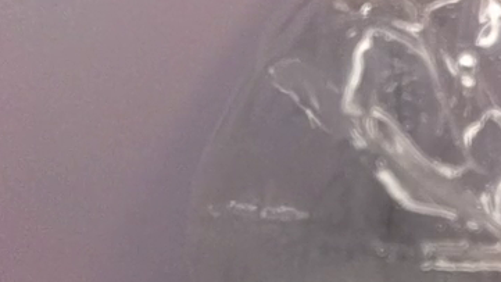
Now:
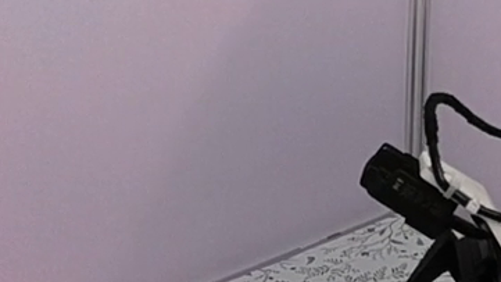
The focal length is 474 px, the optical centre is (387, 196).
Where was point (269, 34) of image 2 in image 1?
[250, 65]
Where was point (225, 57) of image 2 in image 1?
[206, 86]
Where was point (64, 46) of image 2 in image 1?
[50, 64]
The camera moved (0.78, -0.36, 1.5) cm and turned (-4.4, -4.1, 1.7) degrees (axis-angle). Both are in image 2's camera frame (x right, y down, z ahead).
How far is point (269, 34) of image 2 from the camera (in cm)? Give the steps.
Same point in image 1: (250, 65)
Lens distortion: too large to triangulate
Depth ~ 67.4 cm
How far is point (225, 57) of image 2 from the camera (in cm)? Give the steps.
Same point in image 1: (206, 86)
Lens distortion: too large to triangulate
Depth ~ 62.8 cm
